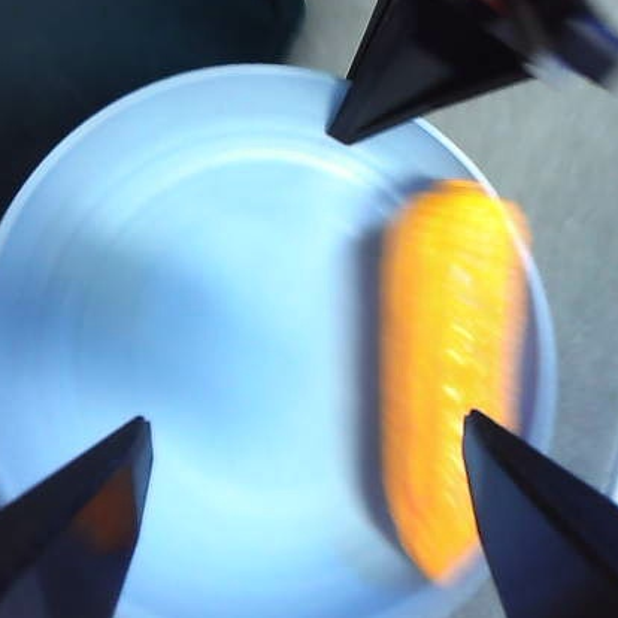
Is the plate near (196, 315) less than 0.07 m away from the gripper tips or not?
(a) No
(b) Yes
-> a
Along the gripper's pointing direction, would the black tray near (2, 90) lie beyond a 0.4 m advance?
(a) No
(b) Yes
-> a
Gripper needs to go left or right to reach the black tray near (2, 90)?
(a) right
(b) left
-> b
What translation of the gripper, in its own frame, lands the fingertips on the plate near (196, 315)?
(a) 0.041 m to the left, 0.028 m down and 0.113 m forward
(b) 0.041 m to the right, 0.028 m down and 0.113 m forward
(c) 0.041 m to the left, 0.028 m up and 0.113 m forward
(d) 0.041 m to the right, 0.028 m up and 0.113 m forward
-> a
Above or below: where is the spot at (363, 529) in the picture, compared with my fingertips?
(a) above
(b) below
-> b
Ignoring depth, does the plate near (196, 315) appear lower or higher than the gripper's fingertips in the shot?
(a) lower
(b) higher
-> b
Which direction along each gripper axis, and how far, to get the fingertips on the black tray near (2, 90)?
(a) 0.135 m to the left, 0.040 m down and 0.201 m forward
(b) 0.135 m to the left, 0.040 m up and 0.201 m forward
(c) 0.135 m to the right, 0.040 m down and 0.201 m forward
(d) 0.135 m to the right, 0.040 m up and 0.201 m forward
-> b
